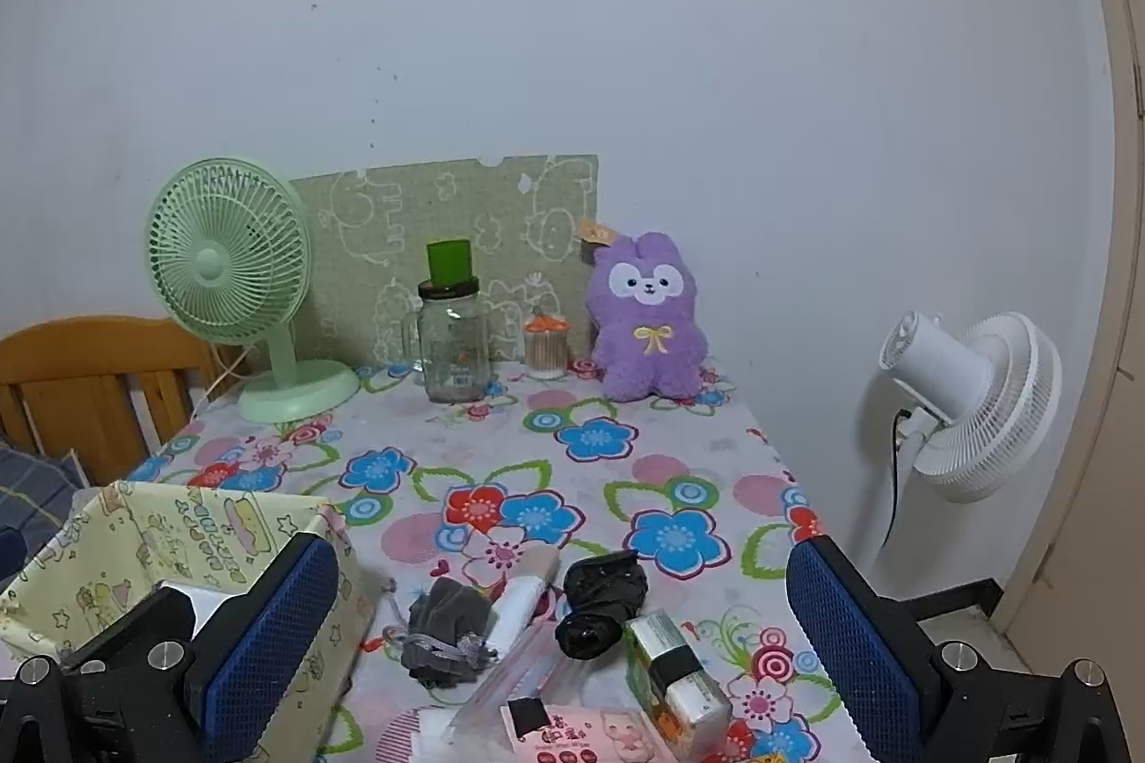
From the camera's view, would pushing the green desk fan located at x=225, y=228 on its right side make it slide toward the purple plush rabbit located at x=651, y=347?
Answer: No
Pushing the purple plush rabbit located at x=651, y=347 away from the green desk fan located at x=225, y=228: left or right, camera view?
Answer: Right
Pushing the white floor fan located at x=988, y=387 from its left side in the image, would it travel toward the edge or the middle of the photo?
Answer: The edge
